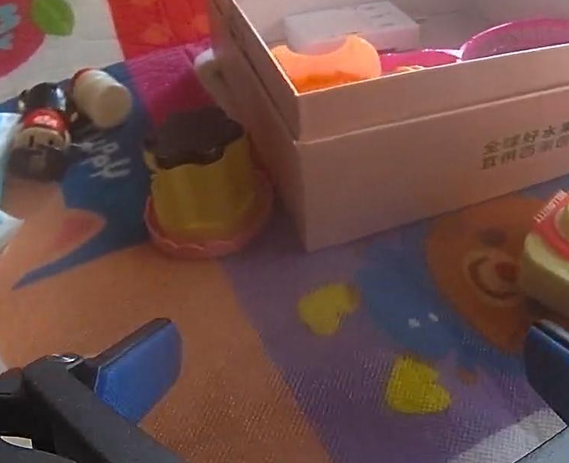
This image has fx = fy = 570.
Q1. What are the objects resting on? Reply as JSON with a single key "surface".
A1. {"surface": "colorful cartoon-printed mat"}

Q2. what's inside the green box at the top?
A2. The box is pink, not green, and it holds some plastic items, including an orange one.

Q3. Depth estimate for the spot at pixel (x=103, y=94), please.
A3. Approximately 29.7 cm.

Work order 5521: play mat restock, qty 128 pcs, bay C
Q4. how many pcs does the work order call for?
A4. The work order calls for 128 pcs.

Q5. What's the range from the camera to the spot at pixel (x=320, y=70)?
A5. Approximately 26.2 cm.

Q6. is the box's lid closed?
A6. No, it's open.

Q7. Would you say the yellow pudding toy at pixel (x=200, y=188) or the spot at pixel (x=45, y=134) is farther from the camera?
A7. The spot at pixel (x=45, y=134).

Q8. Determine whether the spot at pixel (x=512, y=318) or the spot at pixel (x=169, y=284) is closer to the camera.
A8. The spot at pixel (x=512, y=318).

